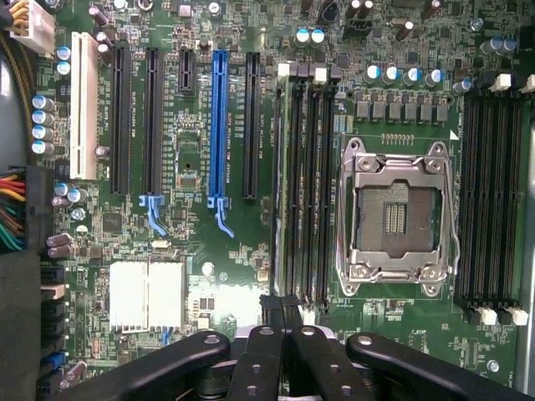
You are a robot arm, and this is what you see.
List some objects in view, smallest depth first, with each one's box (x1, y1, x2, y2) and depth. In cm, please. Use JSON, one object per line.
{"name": "cylindrical capacitor", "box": [89, 5, 109, 27], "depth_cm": 19.4}
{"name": "white PCI slot", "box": [69, 33, 98, 180], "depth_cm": 19.4}
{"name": "cylindrical capacitor", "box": [32, 110, 55, 126], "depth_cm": 19.7}
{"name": "cylindrical capacitor", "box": [32, 125, 54, 140], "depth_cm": 19.7}
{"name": "cylindrical capacitor", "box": [32, 140, 54, 155], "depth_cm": 19.7}
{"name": "black PCIe slot", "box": [110, 47, 131, 195], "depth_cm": 19.8}
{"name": "cylindrical capacitor", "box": [54, 182, 74, 196], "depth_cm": 20.0}
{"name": "cylindrical capacitor", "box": [67, 188, 88, 203], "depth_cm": 20.0}
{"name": "cylindrical capacitor", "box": [395, 21, 414, 41], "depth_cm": 20.2}
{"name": "blue PCIe slot", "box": [207, 50, 234, 237], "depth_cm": 20.3}
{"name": "black PCIe slot", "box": [143, 48, 164, 195], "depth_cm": 20.3}
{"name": "cylindrical capacitor", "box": [47, 245, 72, 259], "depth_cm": 20.4}
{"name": "cylindrical capacitor", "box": [363, 65, 380, 84], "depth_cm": 20.5}
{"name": "cylindrical capacitor", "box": [46, 232, 72, 247], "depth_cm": 20.5}
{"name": "cylindrical capacitor", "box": [382, 66, 399, 85], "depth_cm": 20.6}
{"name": "cylindrical capacitor", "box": [480, 37, 503, 55], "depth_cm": 20.9}
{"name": "cylindrical capacitor", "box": [424, 69, 443, 88], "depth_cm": 20.9}
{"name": "black PCIe slot", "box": [242, 53, 260, 200], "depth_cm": 21.0}

